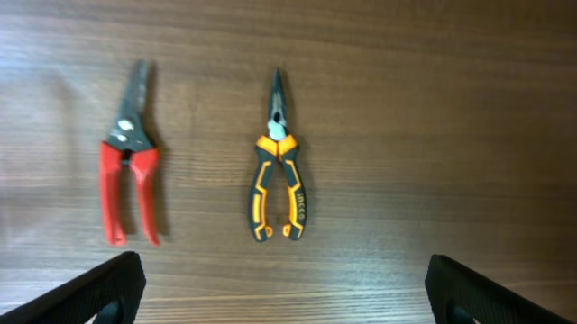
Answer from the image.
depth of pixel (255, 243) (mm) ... 302
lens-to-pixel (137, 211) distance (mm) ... 285
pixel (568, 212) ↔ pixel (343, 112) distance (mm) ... 291
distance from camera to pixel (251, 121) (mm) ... 283
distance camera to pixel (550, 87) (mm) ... 309
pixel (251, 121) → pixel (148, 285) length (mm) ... 199
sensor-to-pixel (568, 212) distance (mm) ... 333
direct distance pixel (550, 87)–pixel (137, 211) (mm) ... 446
